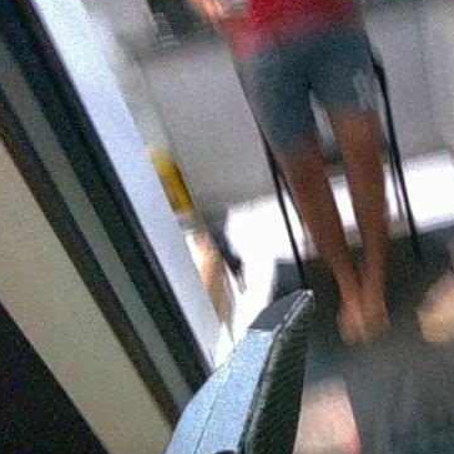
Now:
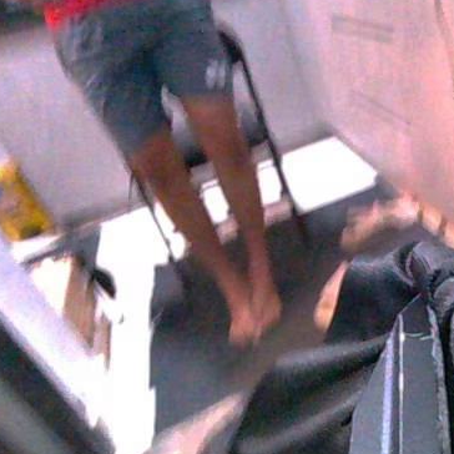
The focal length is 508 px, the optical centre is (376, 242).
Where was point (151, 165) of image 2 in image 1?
[296, 168]
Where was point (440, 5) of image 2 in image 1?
out of view
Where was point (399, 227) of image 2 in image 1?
out of view
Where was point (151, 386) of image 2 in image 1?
hidden
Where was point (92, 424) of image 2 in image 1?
hidden
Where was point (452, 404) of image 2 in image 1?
on the gripper
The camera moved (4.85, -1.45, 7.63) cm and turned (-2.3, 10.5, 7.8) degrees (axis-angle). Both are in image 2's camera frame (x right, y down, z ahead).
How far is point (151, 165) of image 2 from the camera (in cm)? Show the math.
In image 1: (296, 168)
Lens distortion: small
Corrected for the turn = (296, 168) rotated by (2.3, -10.5, -7.8) degrees = (185, 162)
Parallax in x = 185 - 151 = 34 px
Pixels from centre = 185 - 376 = -191 px
Depth = (focal length × move right - pixels from centre × move ahead) / parallax = (508 × 4.85 - (-191) × 7.63) / 34 = (2463.8 - (-1457.33)) / 34 = 3921.13 / 34 = 115.3 cm
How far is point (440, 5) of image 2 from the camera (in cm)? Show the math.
In image 1: out of view, so can't triangulate
Depth ≈ 100.8 cm
